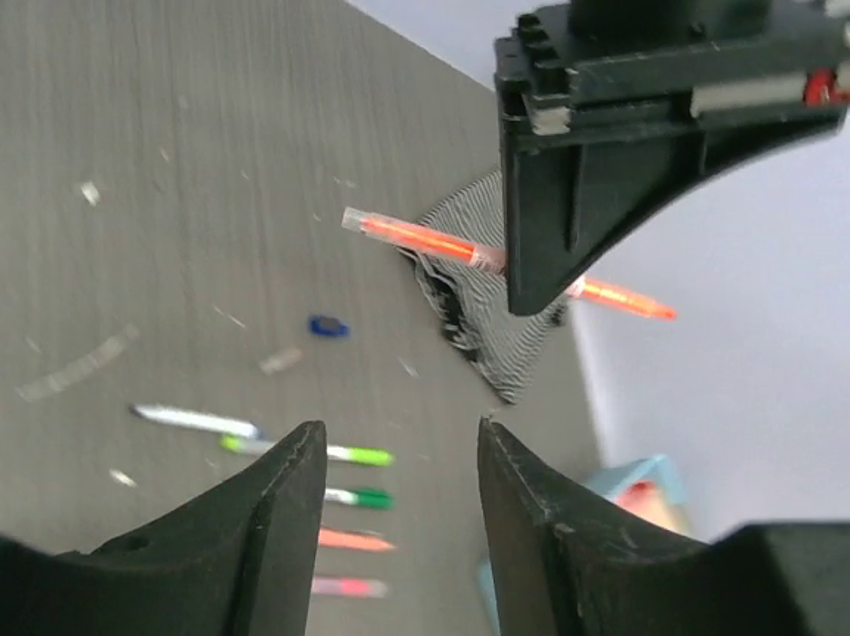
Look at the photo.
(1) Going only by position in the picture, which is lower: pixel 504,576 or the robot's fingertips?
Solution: Pixel 504,576 is lower in the picture.
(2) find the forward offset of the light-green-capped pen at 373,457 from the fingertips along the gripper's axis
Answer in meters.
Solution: 0.158 meters or so.
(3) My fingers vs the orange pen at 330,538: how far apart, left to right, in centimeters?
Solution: I'd say 5.3 centimeters left.
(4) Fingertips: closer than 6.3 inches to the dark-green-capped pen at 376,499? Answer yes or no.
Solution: no
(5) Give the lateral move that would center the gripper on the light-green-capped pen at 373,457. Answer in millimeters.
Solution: My estimate is 24 millimeters left.
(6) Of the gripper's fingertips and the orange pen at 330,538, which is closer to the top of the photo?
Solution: The gripper's fingertips are nearer the top of the photo than the orange pen at 330,538.
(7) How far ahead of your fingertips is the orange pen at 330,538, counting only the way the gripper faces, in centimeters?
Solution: Around 9.0 centimeters to go.
